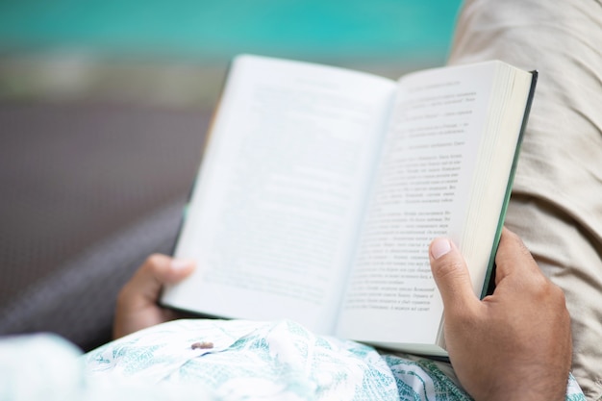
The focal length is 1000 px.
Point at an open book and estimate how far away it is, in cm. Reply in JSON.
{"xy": [349, 196], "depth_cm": 70.5}
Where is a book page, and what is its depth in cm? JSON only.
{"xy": [416, 206], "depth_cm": 64.2}
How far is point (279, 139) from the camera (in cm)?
73.4
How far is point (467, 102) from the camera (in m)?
0.644
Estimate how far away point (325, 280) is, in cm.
68.6
